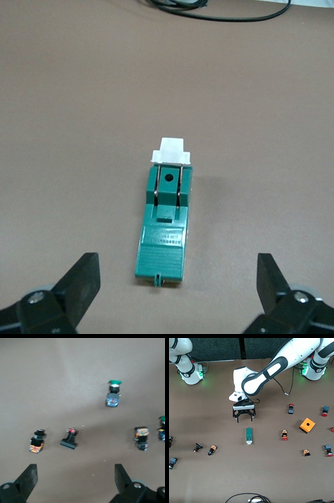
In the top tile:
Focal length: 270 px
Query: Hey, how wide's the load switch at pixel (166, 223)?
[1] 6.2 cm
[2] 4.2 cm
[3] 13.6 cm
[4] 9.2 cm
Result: [2] 4.2 cm
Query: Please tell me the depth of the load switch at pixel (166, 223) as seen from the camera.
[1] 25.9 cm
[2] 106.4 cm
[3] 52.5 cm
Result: [1] 25.9 cm
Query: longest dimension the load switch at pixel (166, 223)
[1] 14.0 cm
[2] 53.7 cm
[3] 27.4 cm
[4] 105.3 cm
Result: [1] 14.0 cm
